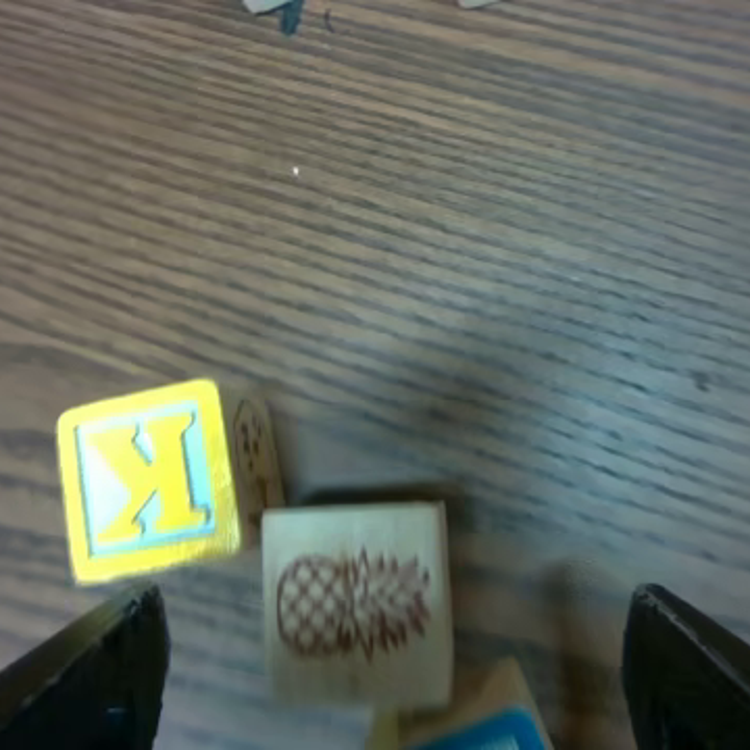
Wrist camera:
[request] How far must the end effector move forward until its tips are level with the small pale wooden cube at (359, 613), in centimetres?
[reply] 0.9 cm.
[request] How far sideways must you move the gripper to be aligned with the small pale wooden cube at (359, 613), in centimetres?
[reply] Left: 0.5 cm.
